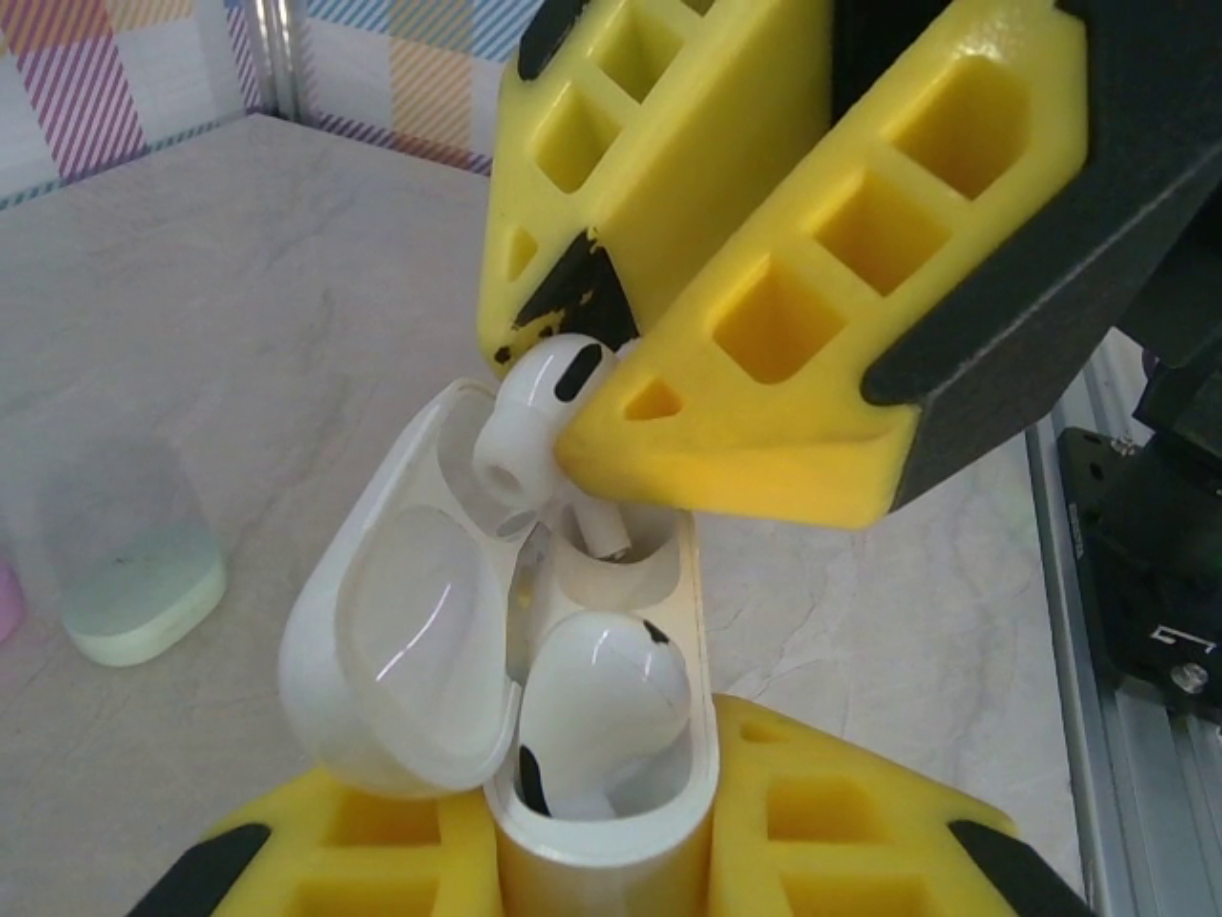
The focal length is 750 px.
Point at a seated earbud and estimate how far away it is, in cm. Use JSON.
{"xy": [602, 698], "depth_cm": 6.3}
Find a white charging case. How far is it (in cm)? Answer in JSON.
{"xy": [602, 851], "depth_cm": 5.8}
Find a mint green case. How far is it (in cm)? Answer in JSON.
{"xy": [125, 554], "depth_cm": 28.9}
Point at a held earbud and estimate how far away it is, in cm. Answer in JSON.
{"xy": [545, 392], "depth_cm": 8.4}
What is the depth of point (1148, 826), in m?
0.290
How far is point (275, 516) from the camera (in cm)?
34.8
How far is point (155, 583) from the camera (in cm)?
28.2
